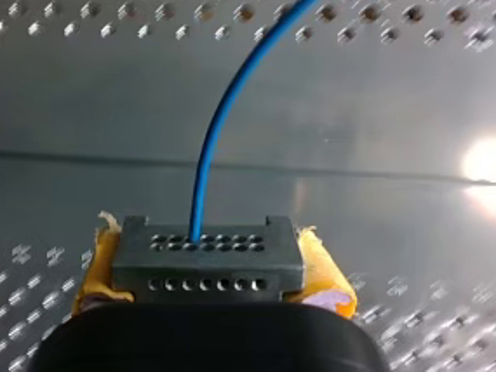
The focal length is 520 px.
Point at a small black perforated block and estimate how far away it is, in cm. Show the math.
Position in the image: (241, 266)
Opposite edges: (113, 259), (301, 259)
Apparent size = 301 - 113 = 188 px
Real size ≈ 4.2 cm
Depth = focal length * real size / apparent size = 520 * 4.2 / 188 = 11.6 cm
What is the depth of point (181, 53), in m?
0.267
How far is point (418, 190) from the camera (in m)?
0.255
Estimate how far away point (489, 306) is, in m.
0.255
